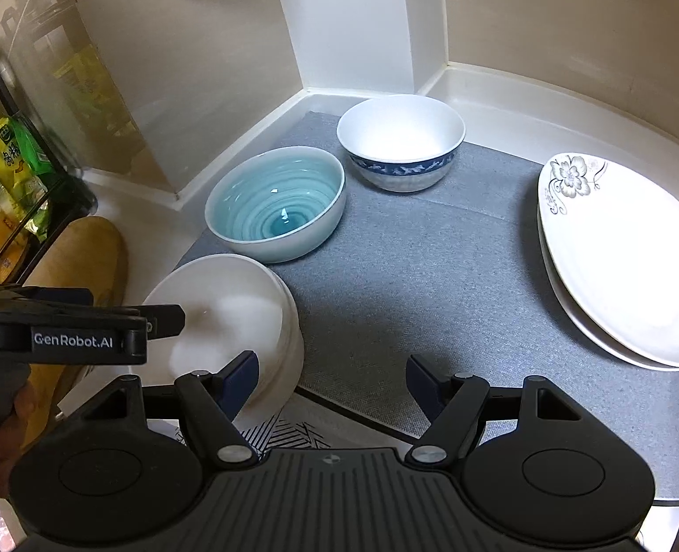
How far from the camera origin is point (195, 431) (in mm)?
63

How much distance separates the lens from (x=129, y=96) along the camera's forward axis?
195 mm

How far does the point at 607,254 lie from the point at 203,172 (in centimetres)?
37.1

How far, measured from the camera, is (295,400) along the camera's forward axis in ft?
0.675

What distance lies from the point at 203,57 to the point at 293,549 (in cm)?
33.4

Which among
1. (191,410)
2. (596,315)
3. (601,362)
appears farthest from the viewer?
(601,362)

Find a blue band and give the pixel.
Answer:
(403, 167)

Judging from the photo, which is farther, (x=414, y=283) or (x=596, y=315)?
(x=414, y=283)

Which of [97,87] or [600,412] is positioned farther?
[97,87]

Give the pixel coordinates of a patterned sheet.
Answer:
(287,431)

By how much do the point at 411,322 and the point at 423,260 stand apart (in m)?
0.055

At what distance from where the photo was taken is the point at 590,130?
12.55 inches

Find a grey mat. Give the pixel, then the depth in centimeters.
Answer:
(424, 277), 24.4 centimeters

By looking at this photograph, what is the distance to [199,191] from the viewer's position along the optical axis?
286 millimetres

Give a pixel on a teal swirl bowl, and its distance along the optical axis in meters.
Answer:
[276, 206], 0.307 meters

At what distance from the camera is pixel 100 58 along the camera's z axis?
0.157 metres

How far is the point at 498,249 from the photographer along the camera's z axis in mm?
246

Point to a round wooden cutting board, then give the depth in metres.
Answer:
[80, 263], 0.318 metres

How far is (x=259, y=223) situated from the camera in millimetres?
302

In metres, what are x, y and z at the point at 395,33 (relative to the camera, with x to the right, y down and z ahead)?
(0.058, -0.243, 0.264)

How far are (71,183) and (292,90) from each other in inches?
14.64

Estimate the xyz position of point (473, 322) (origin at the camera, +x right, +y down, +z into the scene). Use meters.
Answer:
(0.093, 0.032, 0.216)
